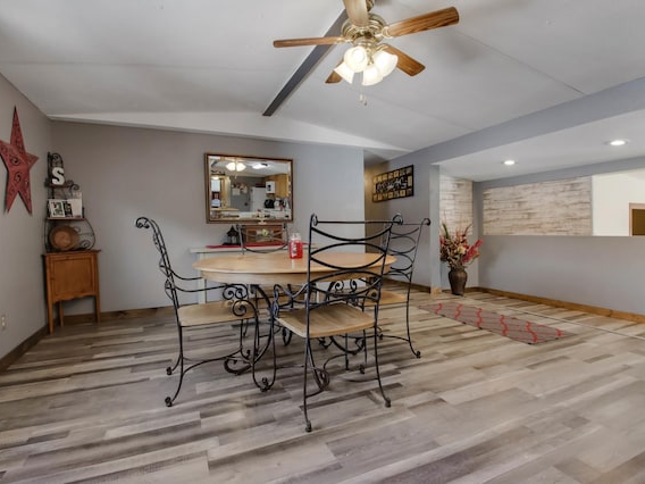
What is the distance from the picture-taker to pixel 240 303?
253cm

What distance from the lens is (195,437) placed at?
70.0 inches

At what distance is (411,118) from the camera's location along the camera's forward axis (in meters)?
4.24

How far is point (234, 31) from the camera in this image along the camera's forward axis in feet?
8.67

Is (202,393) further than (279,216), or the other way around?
(279,216)

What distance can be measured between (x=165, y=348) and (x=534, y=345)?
3.29 metres

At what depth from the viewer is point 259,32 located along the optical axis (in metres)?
2.68

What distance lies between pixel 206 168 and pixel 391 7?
3.08m

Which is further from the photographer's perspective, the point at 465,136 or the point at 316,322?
the point at 465,136

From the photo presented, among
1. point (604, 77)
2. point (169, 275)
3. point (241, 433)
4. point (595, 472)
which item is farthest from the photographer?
point (604, 77)

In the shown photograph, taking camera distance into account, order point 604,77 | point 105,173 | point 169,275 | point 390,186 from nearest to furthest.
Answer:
1. point 169,275
2. point 604,77
3. point 105,173
4. point 390,186

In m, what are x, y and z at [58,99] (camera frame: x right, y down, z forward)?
(-2.62, -1.42, 3.56)

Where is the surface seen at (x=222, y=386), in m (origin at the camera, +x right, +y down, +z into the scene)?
(-0.67, 0.97, 2.35)

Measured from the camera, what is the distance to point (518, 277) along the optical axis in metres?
5.22

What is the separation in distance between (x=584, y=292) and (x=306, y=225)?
3.84m

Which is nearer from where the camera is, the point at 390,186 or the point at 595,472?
the point at 595,472

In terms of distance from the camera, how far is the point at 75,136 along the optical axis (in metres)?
4.17

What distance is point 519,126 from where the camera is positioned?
12.1ft

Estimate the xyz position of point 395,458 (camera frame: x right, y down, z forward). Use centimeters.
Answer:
(34, 98, 156)

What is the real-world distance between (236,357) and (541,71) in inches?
138

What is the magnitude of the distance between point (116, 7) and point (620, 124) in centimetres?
408

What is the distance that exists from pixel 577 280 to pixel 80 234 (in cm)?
624

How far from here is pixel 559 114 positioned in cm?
330
